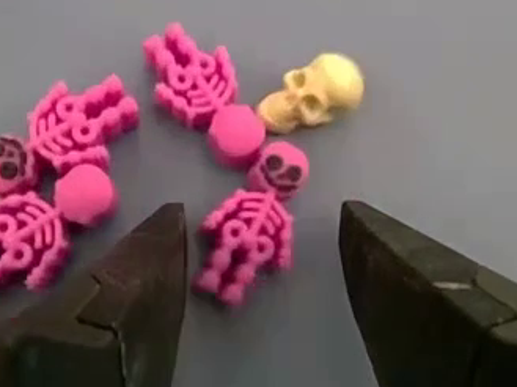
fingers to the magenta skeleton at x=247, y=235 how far approximately 0.9 cm
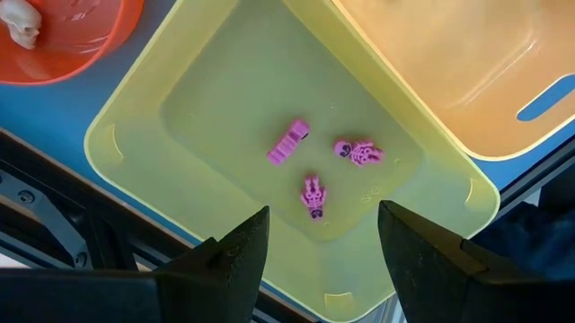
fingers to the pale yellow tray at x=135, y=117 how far approximately 12.0 cm
